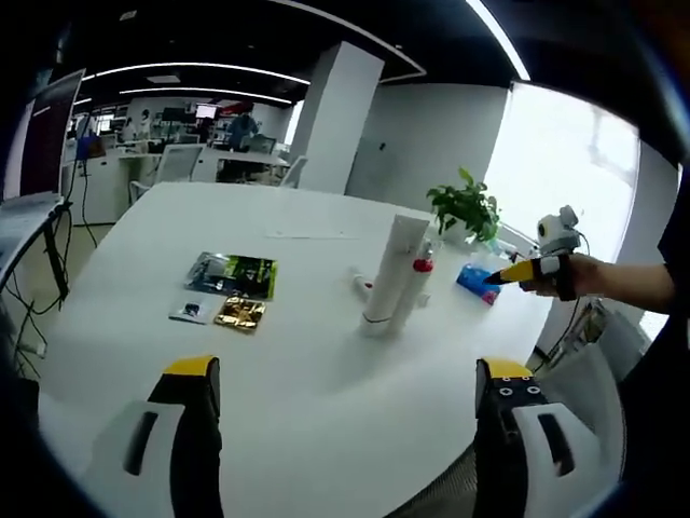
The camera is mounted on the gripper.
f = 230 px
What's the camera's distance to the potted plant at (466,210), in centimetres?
93.9 cm
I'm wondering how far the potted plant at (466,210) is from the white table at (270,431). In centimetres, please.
106.2 cm
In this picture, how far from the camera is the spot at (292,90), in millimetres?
4556 mm
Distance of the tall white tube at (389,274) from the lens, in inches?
11.4 in
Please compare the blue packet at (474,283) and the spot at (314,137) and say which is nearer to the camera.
the blue packet at (474,283)
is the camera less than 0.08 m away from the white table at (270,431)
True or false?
false
